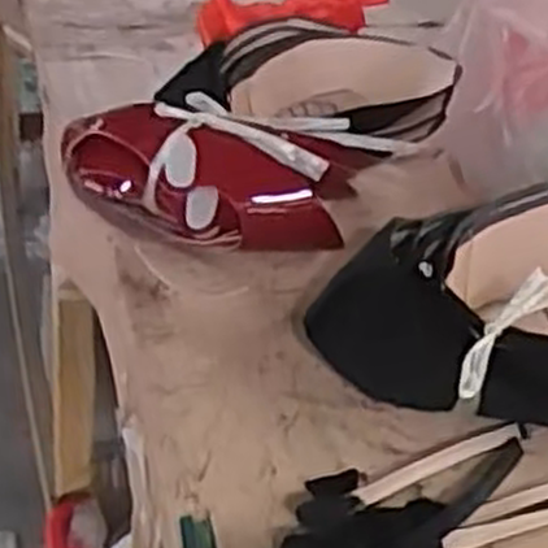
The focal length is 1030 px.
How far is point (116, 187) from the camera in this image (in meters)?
0.716

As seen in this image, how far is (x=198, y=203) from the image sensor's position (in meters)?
0.701

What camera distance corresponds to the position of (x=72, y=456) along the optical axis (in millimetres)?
1136

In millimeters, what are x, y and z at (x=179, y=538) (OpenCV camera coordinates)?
(-50, 141, 555)

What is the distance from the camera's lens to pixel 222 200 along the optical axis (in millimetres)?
715

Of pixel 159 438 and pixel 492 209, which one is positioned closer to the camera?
pixel 159 438

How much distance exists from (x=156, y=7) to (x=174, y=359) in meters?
0.516

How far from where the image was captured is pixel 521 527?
567mm

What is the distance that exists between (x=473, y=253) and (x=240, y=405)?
0.189 metres

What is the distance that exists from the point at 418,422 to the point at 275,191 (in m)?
0.195

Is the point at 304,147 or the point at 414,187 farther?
the point at 414,187

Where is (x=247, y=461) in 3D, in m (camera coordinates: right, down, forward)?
(-0.015, 0.108, 0.595)

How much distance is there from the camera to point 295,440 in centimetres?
61.3

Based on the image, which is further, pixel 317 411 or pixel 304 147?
pixel 304 147

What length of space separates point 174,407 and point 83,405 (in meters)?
0.516

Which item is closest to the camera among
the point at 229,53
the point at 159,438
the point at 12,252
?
the point at 159,438

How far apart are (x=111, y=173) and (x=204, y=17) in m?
0.340

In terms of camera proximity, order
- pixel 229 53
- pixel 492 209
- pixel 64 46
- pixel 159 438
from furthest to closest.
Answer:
pixel 64 46
pixel 229 53
pixel 492 209
pixel 159 438

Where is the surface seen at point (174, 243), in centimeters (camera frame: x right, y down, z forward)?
(-7.0, -2.2, 73.8)

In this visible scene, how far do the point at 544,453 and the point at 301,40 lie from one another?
381 mm

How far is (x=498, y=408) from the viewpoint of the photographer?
62.9 cm

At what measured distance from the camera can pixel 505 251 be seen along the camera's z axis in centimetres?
69.0

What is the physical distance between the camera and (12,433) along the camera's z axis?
1.576m
